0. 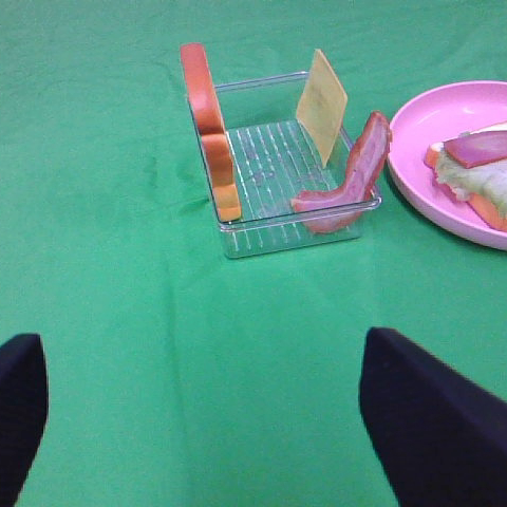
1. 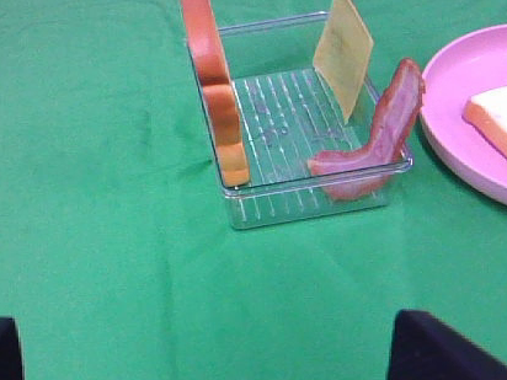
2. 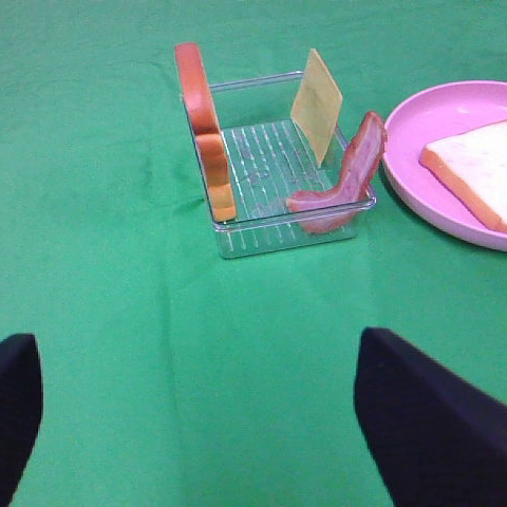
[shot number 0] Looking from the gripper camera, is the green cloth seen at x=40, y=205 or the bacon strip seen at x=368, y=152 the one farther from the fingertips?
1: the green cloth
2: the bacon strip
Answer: 1
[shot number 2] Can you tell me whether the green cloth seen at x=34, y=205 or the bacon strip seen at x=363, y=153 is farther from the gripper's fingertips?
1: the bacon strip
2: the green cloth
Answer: 2
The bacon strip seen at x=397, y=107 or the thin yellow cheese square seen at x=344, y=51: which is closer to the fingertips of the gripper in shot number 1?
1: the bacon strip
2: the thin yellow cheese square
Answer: 1
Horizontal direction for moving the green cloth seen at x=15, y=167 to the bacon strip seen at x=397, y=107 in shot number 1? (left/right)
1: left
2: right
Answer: 2
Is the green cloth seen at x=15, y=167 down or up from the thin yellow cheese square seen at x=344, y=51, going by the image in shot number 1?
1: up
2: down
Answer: 2
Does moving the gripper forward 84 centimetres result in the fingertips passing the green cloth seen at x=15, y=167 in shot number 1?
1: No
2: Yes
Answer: 2
